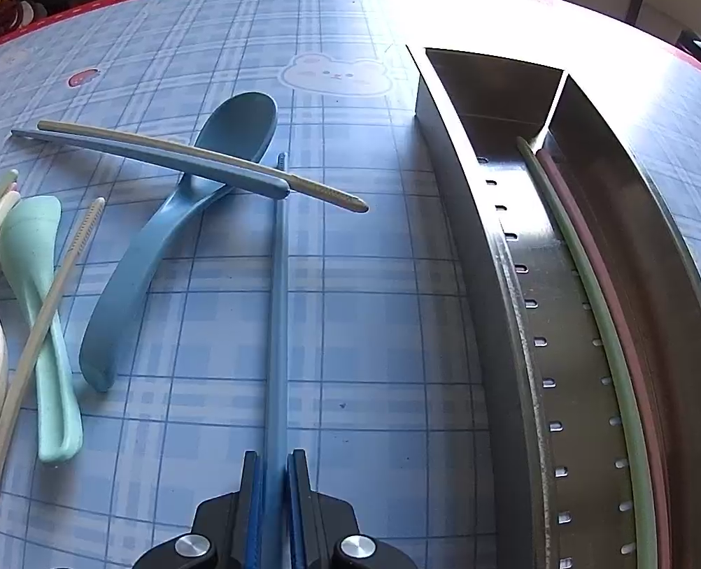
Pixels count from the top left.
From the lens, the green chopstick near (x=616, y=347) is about 15 cm away.
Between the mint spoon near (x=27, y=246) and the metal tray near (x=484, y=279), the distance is 18 cm.
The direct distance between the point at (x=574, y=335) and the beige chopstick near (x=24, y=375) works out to 21 cm.
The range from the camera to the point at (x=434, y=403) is 14 cm.
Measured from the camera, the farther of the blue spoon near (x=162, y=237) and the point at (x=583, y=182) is the point at (x=583, y=182).
